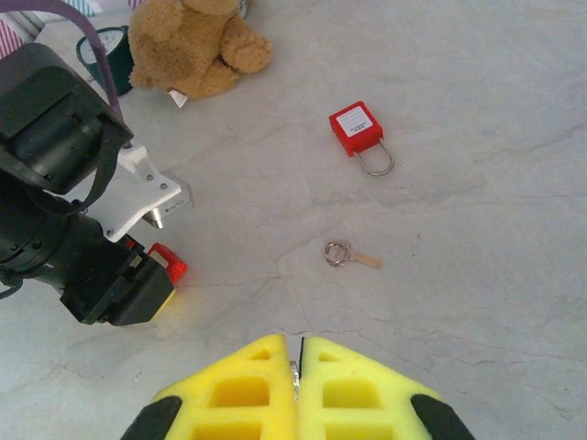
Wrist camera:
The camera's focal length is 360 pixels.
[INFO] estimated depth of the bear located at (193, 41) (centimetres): 41.1
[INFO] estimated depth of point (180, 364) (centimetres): 32.4
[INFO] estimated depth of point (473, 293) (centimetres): 27.8
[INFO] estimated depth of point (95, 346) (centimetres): 35.7
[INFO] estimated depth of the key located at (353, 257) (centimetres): 31.8
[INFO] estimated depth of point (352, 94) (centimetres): 39.9
